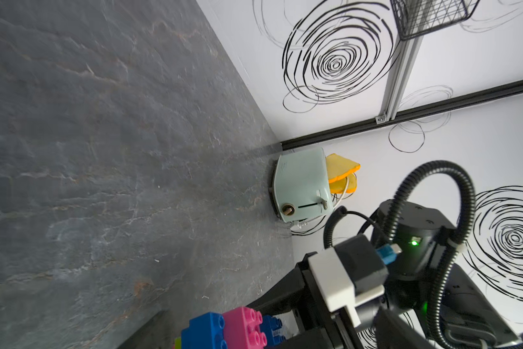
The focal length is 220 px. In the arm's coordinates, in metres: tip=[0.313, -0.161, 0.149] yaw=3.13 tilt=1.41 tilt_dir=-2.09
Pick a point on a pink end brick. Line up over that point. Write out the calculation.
Pink end brick: at (246, 340)
Going straight down, the gripper lands at: (53, 327)
Error right in the picture ≈ 0.073 m
Error up in the picture ≈ -0.006 m
Picture right, in the arm's axes = (cos(yaw), sin(yaw)) = (cos(3.13), sin(3.13)) = (-1.000, 0.012)
Picture up, in the arm's axes = (-sin(yaw), cos(yaw)) = (-0.012, -1.000)
Move = error right * picture right + error up * picture up = 0.073 * (-1.000, 0.012) + (-0.006) * (-0.012, -1.000) = (-0.073, 0.007) m
Goal = tip + move = (0.313, -0.161) + (-0.073, 0.007) = (0.240, -0.154) m
Distance to move = sqrt((-0.073)^2 + 0.007^2) = 0.073 m
Lined up before the move (within 0.02 m)? 0.073 >= 0.02, so no
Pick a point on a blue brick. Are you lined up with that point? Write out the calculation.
Blue brick: at (205, 346)
Going straight down, the gripper lands at: (53, 327)
Error right in the picture ≈ 0.059 m
Error up in the picture ≈ -0.009 m
Picture right, in the arm's axes = (cos(yaw), sin(yaw)) = (cos(3.13), sin(3.13)) = (-1.000, 0.012)
Picture up, in the arm's axes = (-sin(yaw), cos(yaw)) = (-0.012, -1.000)
Move = error right * picture right + error up * picture up = 0.059 * (-1.000, 0.012) + (-0.009) * (-0.012, -1.000) = (-0.059, 0.010) m
Goal = tip + move = (0.313, -0.161) + (-0.059, 0.010) = (0.254, -0.151) m
Distance to move = sqrt((-0.059)^2 + 0.010^2) = 0.060 m
Lined up (within 0.02 m)? 0.060 >= 0.02, so no
